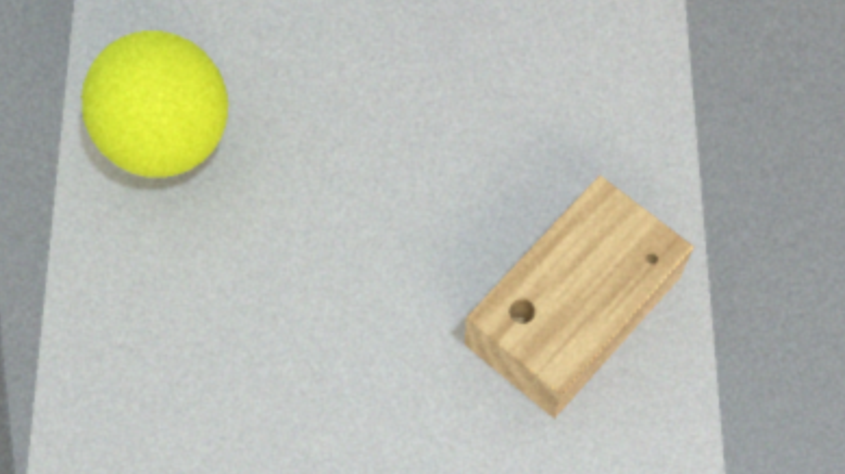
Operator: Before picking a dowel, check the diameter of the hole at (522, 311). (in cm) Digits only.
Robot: 1
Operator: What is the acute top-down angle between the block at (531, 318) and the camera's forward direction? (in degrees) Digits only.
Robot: 44
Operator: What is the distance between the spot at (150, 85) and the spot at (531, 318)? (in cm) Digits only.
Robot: 17
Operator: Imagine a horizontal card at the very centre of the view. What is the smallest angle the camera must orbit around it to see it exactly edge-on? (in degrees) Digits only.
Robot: 66
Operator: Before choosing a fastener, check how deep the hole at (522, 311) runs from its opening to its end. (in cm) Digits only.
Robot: 2
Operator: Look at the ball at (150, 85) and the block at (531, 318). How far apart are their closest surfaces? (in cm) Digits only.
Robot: 12
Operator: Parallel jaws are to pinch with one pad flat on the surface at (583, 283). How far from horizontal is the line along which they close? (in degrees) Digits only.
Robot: 90
